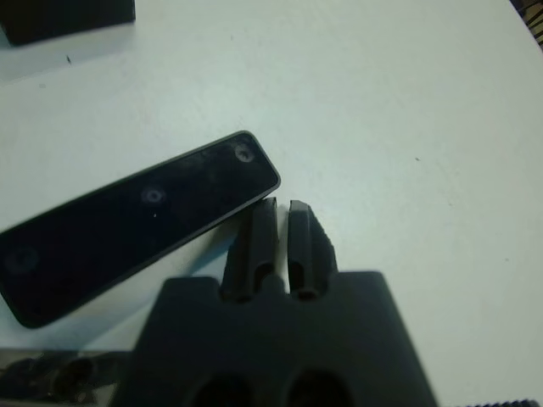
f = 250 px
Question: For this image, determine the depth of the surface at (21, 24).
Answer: ~0.078 meters.

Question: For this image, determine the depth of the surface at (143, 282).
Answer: ~0.088 meters.

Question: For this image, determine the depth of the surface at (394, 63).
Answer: ~0.162 meters.

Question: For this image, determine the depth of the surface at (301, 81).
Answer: ~0.131 meters.

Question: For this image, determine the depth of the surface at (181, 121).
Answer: ~0.103 meters.

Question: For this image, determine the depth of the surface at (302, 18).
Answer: ~0.141 meters.

